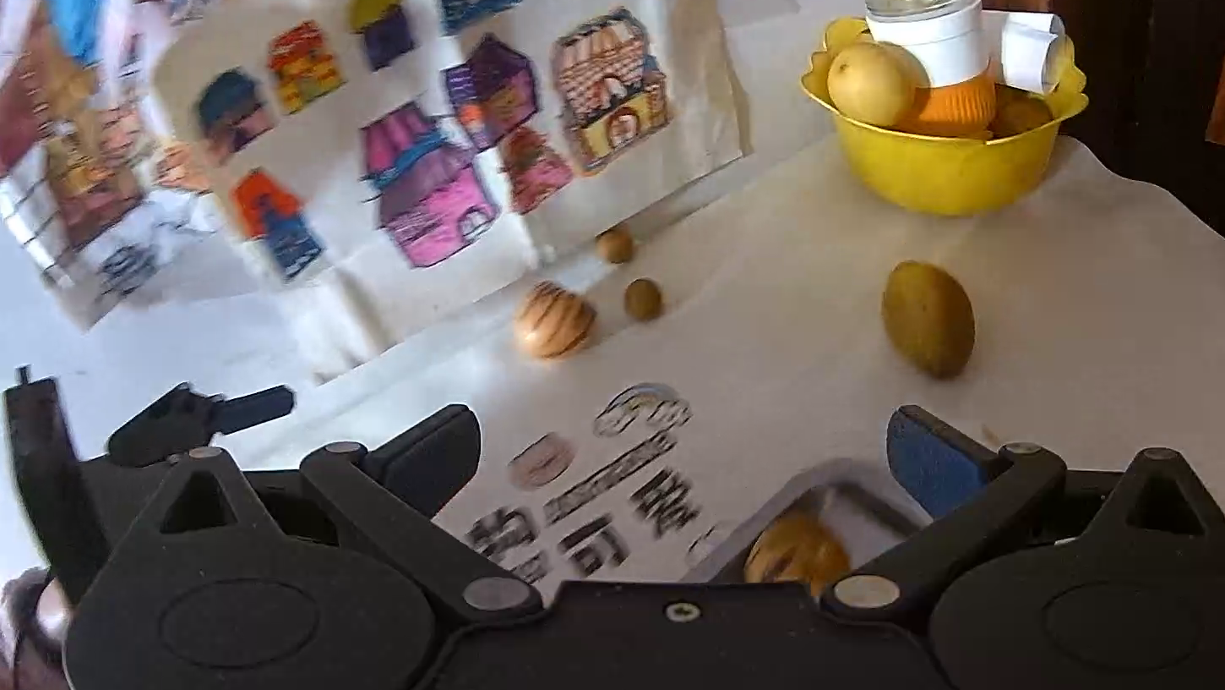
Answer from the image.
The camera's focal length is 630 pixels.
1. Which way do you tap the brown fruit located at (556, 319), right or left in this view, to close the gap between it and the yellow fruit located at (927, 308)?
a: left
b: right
b
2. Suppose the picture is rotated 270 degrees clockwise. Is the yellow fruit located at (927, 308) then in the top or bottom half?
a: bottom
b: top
b
